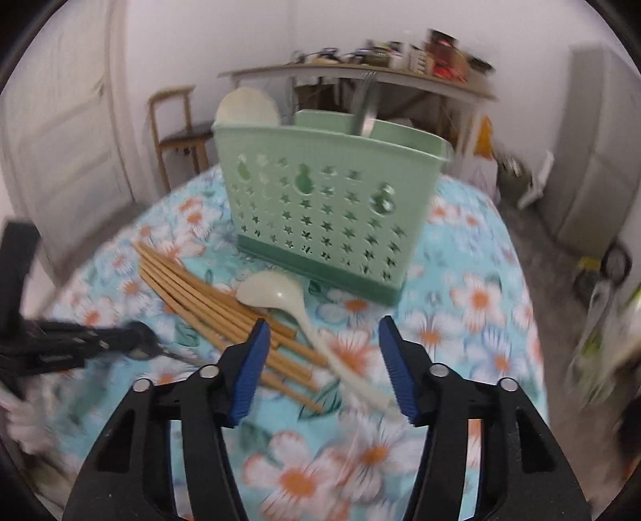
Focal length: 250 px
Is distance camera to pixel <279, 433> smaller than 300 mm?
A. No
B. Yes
B
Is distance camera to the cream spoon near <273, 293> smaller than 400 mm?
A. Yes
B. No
A
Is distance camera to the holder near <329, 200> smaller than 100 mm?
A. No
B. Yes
A
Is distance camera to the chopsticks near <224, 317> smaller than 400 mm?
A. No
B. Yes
B
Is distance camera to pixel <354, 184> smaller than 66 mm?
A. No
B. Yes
A
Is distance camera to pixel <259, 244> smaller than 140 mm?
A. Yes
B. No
B
